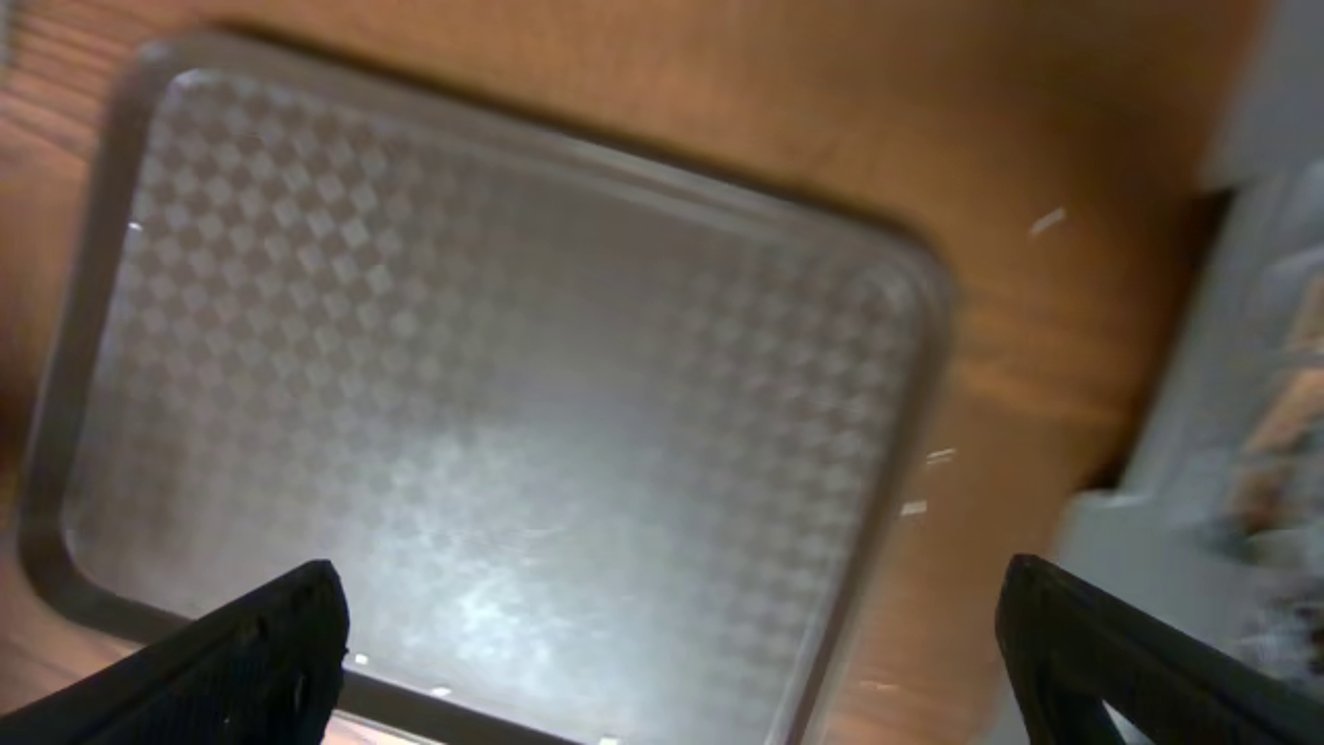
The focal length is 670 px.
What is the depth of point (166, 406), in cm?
33.6
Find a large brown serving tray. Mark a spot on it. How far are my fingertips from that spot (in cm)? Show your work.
Where the fingertips would meet: pixel (654, 616), depth ≈ 9.5 cm
Large brown serving tray: pixel (518, 373), depth ≈ 32.8 cm
Ahead = object depth - fingertip depth = 32.8 - 9.5 = 23.3 cm
Right of the fingertips ≈ -6.7 cm
Down from the fingertips ≈ -3.3 cm
Distance = √(ahead² + right² + down²) = √(23.3² + (-6.7)² + (-3.3)²) = 24.5 cm
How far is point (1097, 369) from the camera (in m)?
0.319
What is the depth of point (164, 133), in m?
0.325
